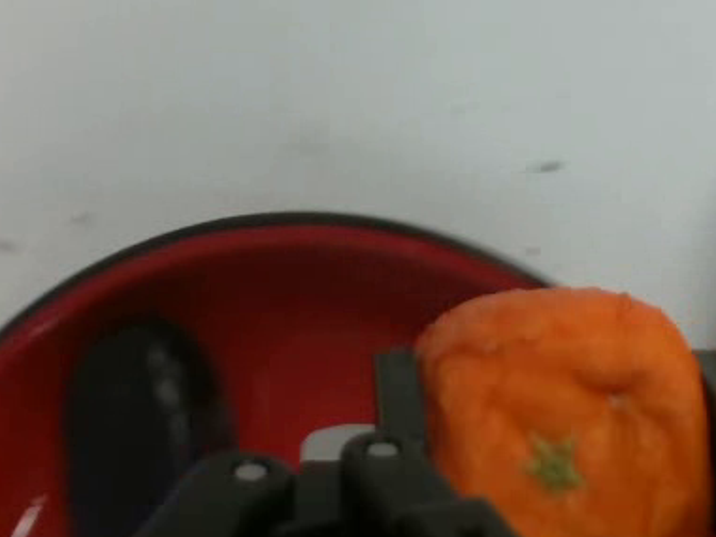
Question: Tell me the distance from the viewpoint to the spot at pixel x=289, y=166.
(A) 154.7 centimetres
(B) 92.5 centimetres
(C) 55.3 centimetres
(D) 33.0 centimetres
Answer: D

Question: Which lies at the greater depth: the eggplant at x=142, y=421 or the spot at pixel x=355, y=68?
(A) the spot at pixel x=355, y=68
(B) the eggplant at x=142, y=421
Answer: A

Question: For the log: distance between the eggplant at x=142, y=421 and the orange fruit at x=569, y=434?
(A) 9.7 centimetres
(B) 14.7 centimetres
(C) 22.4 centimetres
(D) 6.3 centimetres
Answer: B

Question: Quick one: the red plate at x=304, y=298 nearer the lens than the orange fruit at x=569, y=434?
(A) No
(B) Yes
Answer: A

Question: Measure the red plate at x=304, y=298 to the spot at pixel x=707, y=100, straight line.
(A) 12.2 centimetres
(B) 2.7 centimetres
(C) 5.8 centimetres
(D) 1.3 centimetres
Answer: A

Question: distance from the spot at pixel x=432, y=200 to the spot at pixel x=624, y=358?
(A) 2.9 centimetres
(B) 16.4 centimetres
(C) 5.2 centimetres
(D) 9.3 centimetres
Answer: B

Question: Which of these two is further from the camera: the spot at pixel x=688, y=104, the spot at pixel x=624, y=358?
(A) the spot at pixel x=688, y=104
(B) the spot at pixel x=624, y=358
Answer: A

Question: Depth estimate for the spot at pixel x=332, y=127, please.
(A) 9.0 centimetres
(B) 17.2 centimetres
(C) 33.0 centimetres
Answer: C

